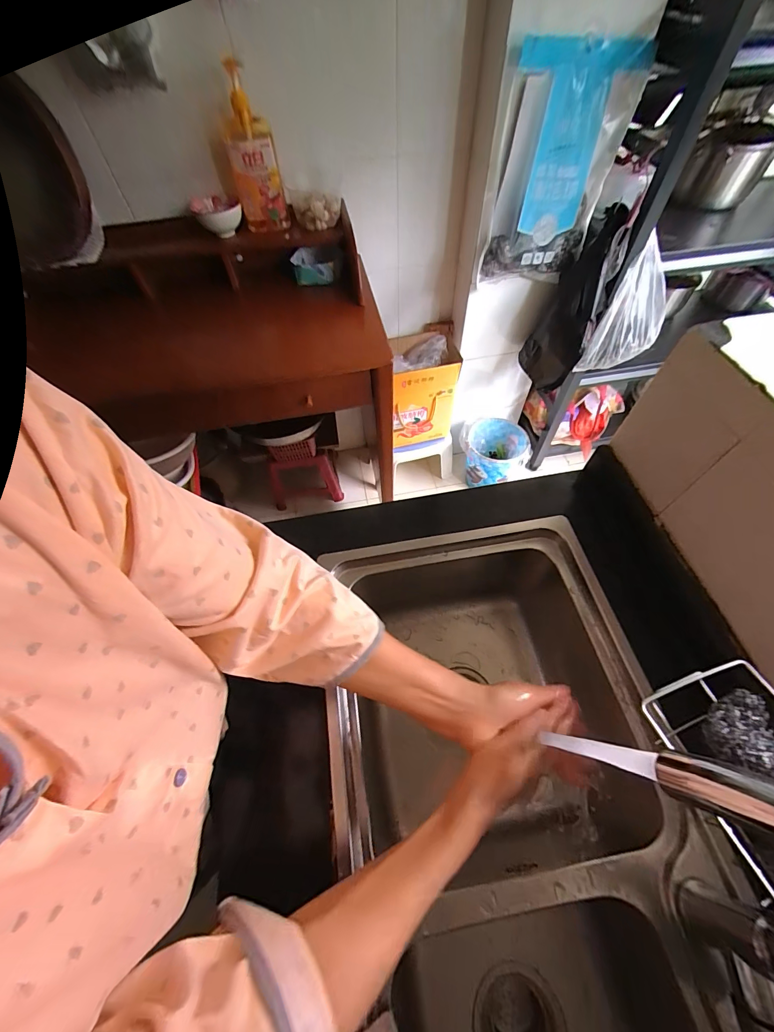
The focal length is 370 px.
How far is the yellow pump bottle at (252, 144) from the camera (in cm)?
79.1
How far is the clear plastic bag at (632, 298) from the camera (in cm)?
99.9
